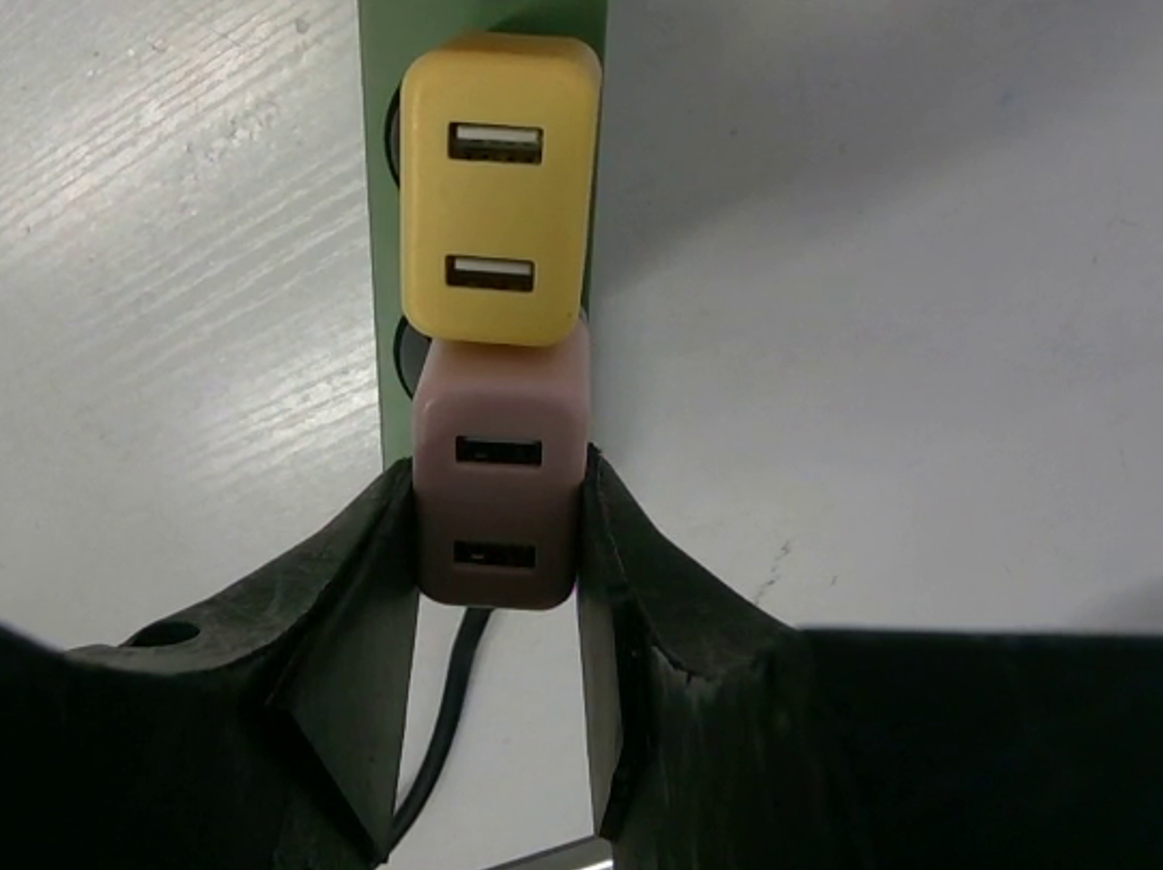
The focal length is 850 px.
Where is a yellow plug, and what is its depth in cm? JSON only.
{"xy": [499, 108], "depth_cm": 10.9}
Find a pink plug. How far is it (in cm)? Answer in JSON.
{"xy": [499, 409], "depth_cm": 12.3}
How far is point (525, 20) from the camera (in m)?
0.152
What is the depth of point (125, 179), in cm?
19.5
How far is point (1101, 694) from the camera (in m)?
0.032
